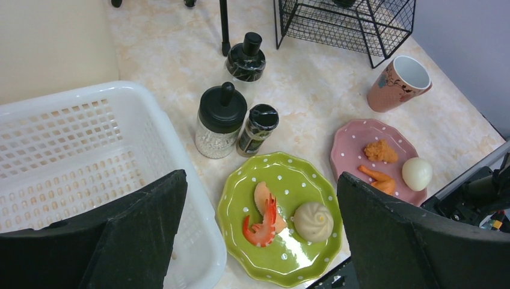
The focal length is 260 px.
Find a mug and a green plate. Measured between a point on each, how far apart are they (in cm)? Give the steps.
Mug: pixel (402, 82), depth ≈ 46.8 cm
Green plate: pixel (289, 263), depth ≈ 36.7 cm
Difference across the image ≈ 35.5 cm
Depth difference = 46.8 - 36.7 = 10.1 cm
Straight-line distance = √(difference across the image² + depth difference²) = √(35.5² + 10.1²) = 36.9 cm
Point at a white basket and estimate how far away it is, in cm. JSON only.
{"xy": [91, 144], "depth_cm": 35.0}
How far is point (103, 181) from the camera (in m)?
0.357
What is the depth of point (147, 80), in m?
0.451
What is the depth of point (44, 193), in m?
0.333
